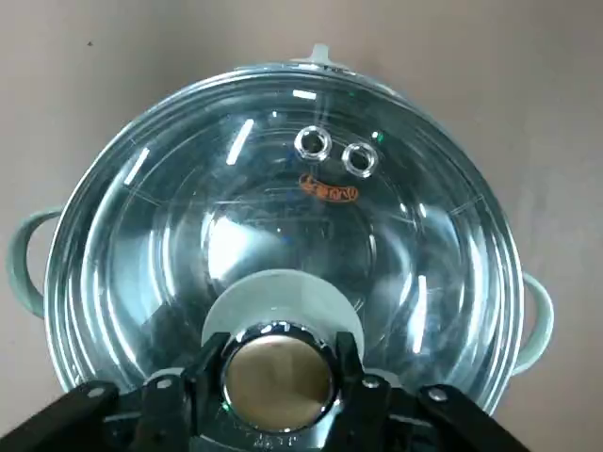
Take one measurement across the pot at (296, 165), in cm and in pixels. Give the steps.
Physical size: about 24.9 cm
Edges: (48, 210), (511, 235)
Size in the image = sqrt((511 - 48)^2 + (235 - 210)^2) = 464 px
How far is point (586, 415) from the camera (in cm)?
35.5
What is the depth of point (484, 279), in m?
0.197
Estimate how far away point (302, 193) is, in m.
0.264
